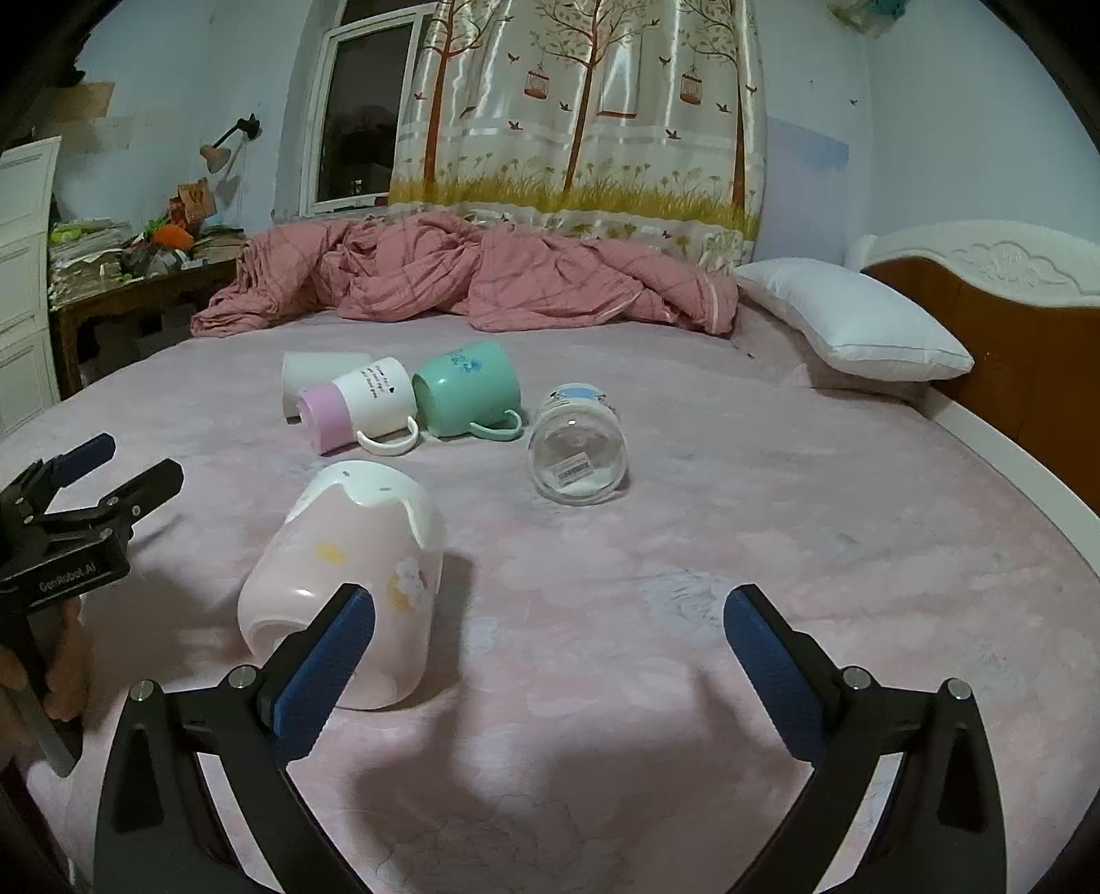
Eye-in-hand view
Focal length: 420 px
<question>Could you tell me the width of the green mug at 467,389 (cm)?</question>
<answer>10.7 cm</answer>
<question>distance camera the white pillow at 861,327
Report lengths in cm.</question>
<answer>59.3 cm</answer>
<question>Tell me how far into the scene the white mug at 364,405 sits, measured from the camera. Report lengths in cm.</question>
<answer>37.9 cm</answer>
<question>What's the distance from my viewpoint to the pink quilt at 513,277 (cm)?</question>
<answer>101.7 cm</answer>
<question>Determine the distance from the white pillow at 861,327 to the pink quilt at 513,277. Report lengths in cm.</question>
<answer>82.1 cm</answer>
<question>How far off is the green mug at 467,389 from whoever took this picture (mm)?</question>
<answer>408 mm</answer>
